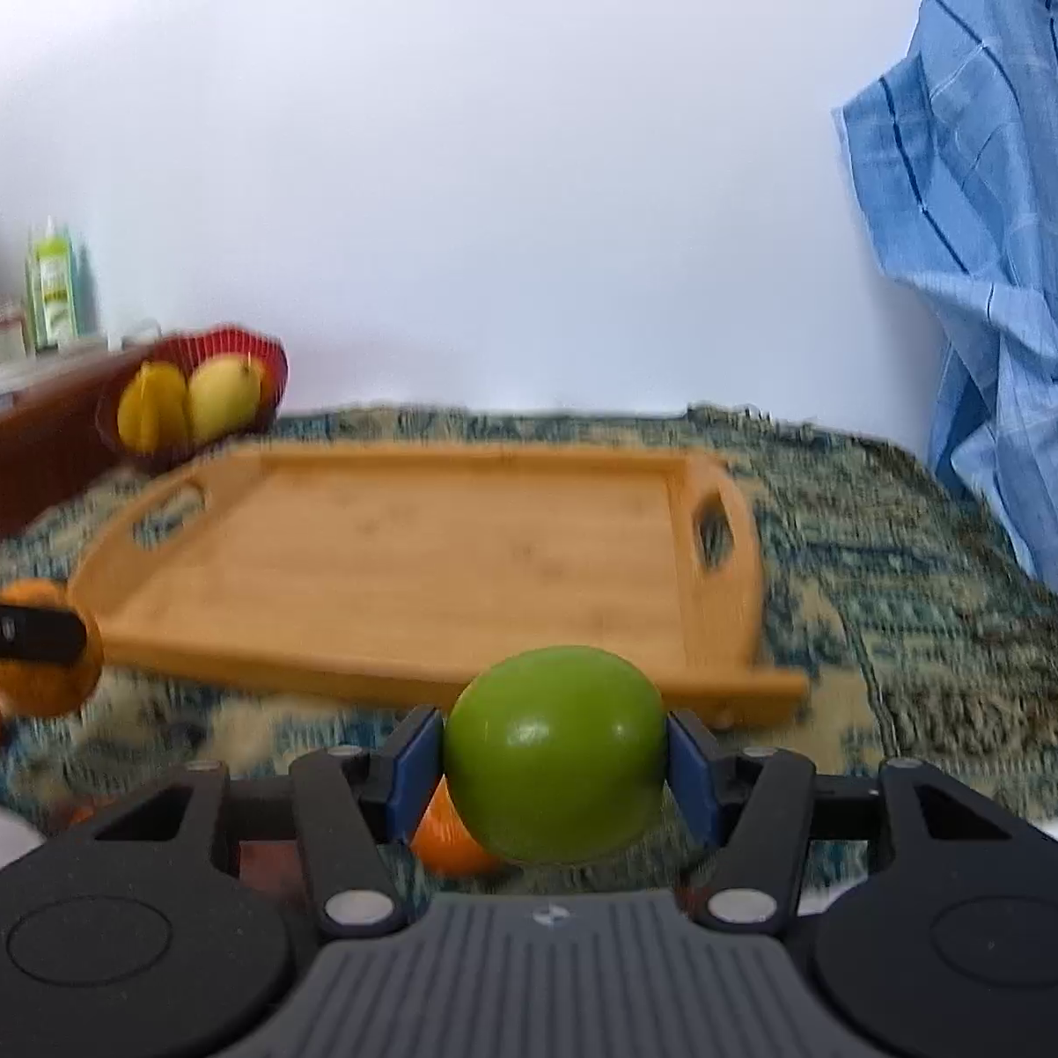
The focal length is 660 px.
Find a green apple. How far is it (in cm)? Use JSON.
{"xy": [553, 748], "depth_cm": 11.8}
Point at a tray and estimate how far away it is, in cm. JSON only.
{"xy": [438, 546], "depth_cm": 36.5}
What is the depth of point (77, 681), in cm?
18.1
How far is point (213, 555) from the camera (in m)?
0.360
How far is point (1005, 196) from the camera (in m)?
0.466
